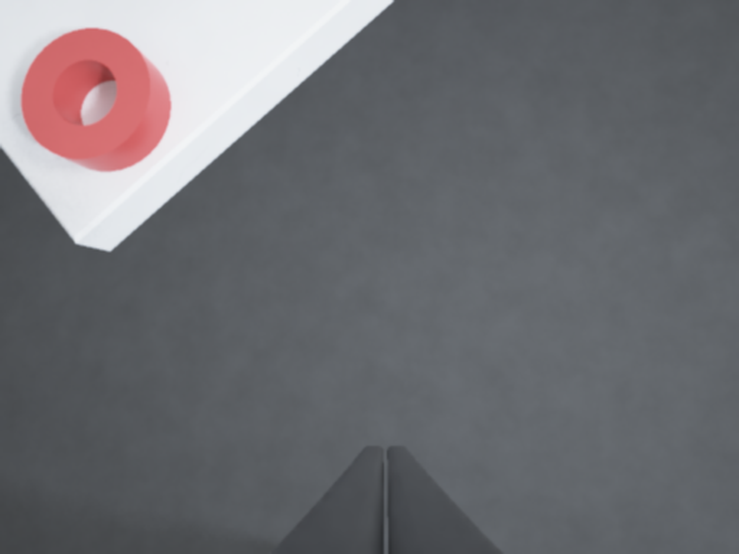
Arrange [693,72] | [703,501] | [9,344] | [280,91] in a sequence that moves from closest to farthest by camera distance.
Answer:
[280,91] → [703,501] → [693,72] → [9,344]

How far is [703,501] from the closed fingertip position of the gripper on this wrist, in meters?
0.942

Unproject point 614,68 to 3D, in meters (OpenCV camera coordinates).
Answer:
(0.452, -0.385, 0.844)

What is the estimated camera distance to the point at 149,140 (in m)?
0.221

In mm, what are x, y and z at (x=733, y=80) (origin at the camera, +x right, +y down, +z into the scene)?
(656, -355, 823)

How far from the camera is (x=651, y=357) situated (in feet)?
2.602

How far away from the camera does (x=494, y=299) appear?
0.826 meters

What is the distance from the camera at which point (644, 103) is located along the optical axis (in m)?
0.833

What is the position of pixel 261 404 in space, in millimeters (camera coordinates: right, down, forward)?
(-199, 236, 846)

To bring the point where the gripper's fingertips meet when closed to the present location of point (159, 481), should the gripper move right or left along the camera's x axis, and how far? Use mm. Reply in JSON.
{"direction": "left", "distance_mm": 393}

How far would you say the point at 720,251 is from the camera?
31.44 inches

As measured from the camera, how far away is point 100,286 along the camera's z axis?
0.895m

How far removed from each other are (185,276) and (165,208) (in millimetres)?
142

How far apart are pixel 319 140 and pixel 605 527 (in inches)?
33.64

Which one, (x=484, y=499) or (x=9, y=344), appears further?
(x=9, y=344)

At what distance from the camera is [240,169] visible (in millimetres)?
891

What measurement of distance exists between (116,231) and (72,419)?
819 mm

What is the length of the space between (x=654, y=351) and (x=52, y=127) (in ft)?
2.914

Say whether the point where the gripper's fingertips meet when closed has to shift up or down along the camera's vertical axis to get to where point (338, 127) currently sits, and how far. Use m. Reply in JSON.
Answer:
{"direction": "up", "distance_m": 0.324}

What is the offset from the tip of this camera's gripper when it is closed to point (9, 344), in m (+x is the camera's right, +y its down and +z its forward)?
(-0.712, 0.096, 0.816)

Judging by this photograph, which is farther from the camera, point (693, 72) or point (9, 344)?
point (9, 344)

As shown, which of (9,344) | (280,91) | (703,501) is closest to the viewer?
(280,91)

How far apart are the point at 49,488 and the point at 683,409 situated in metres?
1.159

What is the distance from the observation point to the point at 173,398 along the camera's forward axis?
33.91 inches

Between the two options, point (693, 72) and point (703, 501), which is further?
point (693, 72)

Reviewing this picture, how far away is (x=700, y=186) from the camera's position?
2.662 ft

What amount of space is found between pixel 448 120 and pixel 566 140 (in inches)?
8.63
